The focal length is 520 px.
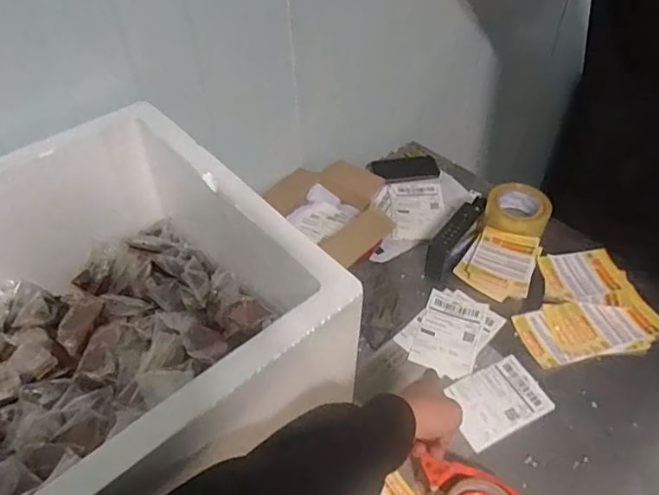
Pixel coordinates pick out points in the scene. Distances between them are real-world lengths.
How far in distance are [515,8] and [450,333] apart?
1.066 meters

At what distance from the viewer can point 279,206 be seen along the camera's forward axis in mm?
1016

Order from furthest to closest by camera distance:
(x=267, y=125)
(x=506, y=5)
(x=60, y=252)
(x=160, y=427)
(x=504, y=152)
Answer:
1. (x=504, y=152)
2. (x=506, y=5)
3. (x=267, y=125)
4. (x=60, y=252)
5. (x=160, y=427)

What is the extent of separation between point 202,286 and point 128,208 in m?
0.190

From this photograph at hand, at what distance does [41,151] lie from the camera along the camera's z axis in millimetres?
662

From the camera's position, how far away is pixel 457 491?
0.655 metres

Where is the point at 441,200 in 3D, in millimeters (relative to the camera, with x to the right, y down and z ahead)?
(230, -97, 1059)

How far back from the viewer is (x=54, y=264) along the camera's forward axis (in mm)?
756

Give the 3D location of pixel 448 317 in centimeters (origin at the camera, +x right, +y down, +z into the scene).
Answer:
(20.3, 11.9, 88.2)

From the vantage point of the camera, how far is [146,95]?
774 millimetres

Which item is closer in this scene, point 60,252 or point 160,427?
point 160,427

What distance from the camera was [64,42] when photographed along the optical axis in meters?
0.659

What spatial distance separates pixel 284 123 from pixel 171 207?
0.274 metres

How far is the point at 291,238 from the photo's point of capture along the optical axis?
0.533 meters

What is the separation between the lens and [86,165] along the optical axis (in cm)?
70.7

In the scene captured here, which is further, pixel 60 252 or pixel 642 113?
pixel 642 113

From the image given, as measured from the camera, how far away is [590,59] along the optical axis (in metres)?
0.862

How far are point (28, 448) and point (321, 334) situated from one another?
0.327m

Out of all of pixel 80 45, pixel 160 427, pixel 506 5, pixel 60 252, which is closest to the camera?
pixel 160 427

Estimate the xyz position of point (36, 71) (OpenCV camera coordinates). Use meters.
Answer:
(-0.372, -0.224, 0.655)

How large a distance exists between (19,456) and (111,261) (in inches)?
12.20

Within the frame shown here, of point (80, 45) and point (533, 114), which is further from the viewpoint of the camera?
point (533, 114)

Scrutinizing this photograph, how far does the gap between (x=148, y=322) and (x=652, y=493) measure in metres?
0.711
